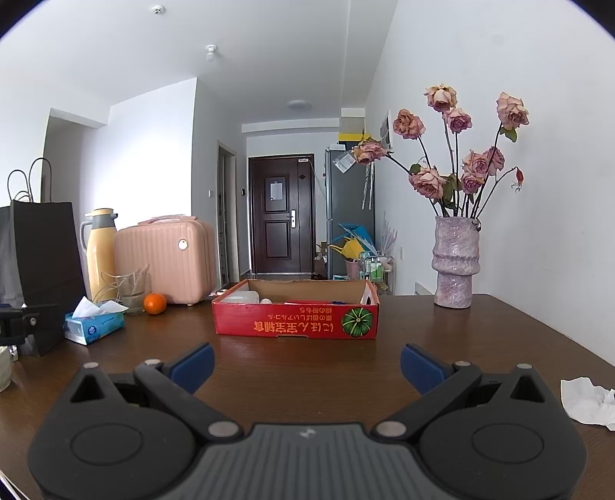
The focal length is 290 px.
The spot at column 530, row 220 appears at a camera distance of 0.58 meters.
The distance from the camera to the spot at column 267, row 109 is 3.79 meters.
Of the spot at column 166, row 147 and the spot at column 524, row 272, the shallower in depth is the spot at column 524, row 272.
